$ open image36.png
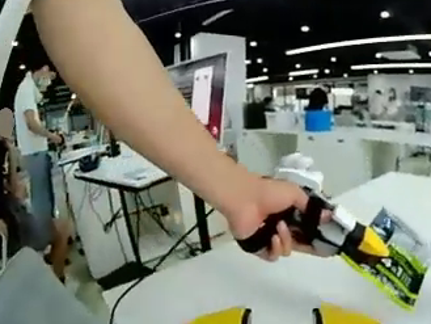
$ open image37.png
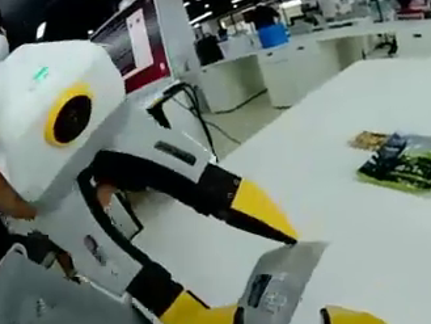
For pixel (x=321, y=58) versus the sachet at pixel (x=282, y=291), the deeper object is pixel (x=321, y=58).
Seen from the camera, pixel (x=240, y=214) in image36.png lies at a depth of 0.303 meters.
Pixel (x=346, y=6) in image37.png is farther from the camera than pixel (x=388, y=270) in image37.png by 4.182 meters.
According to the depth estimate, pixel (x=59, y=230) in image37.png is 0.127 meters from the camera.
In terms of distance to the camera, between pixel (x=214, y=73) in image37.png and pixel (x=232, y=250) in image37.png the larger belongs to pixel (x=214, y=73) in image37.png.
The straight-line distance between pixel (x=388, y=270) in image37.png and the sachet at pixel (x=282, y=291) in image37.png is 0.163 meters.
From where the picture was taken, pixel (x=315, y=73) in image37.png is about 2.684 meters away.
